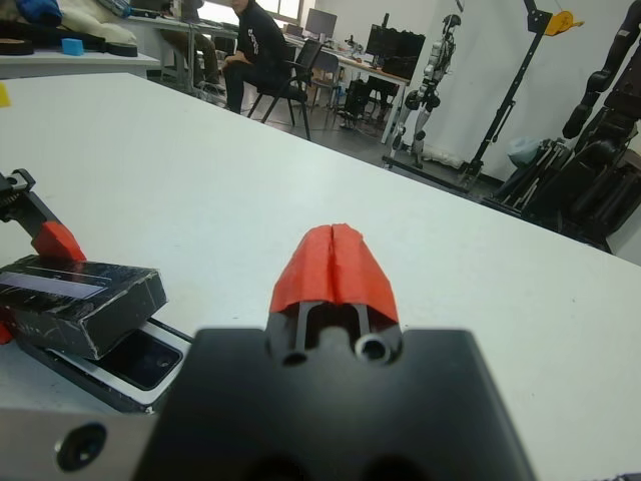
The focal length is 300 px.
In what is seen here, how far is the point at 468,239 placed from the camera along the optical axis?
45.3 centimetres

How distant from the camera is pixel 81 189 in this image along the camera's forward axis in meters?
0.333

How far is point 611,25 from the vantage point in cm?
226.1

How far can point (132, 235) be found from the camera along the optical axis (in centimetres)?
29.1

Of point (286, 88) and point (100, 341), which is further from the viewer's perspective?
point (286, 88)

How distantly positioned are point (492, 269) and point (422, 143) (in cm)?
306.7

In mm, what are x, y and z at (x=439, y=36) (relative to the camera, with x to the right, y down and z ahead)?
(1045, -2128, 2837)

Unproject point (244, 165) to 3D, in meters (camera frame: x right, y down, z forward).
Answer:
(-0.138, -0.151, 0.485)

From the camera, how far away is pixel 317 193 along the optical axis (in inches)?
18.23

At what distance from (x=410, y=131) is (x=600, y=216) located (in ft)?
6.304

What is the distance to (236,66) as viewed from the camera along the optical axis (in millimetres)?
2624

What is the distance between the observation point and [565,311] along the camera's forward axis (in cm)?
35.9

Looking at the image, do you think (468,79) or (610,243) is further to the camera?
(468,79)

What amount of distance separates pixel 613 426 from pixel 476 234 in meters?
0.293

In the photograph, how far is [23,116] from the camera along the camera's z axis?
0.449 metres

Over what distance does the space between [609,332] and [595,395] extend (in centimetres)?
12.8

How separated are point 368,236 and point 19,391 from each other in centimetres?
34.0

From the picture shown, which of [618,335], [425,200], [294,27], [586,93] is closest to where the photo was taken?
[618,335]

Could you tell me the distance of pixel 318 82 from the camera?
13.515 ft

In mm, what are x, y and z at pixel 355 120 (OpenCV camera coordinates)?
(357, -1973, 4265)

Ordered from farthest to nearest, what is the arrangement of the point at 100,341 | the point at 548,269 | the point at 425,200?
the point at 425,200
the point at 548,269
the point at 100,341

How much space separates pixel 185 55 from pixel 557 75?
377.7 centimetres

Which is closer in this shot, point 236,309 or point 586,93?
point 236,309
